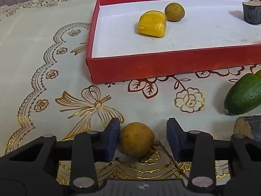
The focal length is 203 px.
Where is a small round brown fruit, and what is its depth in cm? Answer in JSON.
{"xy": [136, 139], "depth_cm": 14.2}
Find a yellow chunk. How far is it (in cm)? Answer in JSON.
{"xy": [152, 23], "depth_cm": 26.9}
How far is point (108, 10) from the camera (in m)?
0.340
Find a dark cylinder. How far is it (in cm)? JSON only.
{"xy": [252, 13], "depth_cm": 29.6}
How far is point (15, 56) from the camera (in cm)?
27.1
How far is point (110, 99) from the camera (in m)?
0.199
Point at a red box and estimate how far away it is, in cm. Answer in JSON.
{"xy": [196, 62], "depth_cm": 21.0}
